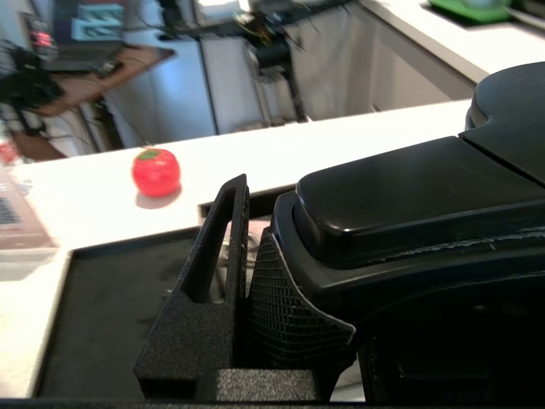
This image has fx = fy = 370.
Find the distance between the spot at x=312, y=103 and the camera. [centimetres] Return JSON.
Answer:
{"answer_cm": 185.8}
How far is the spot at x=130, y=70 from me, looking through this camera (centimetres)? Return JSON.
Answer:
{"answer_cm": 119.7}
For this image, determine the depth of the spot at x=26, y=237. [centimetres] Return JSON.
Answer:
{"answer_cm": 47.5}
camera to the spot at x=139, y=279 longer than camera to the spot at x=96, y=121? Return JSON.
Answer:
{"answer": false}
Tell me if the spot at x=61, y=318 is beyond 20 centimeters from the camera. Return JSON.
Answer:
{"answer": true}
